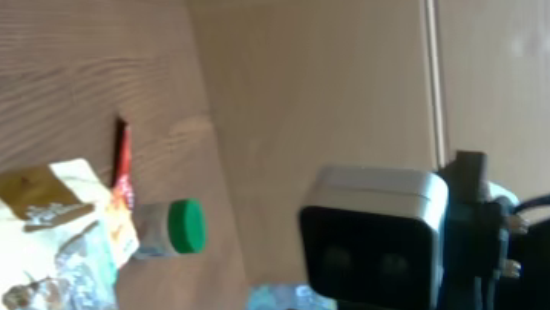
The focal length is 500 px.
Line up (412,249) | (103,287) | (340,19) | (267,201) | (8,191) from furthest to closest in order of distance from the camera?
(267,201), (340,19), (103,287), (8,191), (412,249)

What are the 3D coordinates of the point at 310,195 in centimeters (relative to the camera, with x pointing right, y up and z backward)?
(1.1, -1.2, -15.2)

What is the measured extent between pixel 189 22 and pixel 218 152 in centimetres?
26.0

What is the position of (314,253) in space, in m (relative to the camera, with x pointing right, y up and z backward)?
(0.013, -0.032, -0.157)

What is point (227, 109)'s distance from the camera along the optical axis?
1004 mm

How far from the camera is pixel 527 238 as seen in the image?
0.739ft

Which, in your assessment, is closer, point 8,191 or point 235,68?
point 8,191

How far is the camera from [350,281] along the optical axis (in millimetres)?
159

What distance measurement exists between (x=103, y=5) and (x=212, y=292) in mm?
496

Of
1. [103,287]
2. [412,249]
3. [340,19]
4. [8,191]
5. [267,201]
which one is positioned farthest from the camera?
[267,201]

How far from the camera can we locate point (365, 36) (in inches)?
36.84

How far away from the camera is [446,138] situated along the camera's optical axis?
0.956m

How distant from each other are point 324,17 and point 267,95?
0.591 ft

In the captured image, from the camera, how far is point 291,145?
1005 mm

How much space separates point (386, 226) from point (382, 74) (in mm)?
840

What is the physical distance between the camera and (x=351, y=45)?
944 mm

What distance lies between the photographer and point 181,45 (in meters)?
0.918

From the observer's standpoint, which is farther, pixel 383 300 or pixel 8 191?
pixel 8 191

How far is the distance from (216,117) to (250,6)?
0.221m

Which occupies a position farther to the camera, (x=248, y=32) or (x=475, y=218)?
(x=248, y=32)

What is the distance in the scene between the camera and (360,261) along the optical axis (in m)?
0.153

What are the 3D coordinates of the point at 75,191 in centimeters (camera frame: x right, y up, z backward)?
(-17.7, -3.2, -43.8)

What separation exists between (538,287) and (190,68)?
808 mm
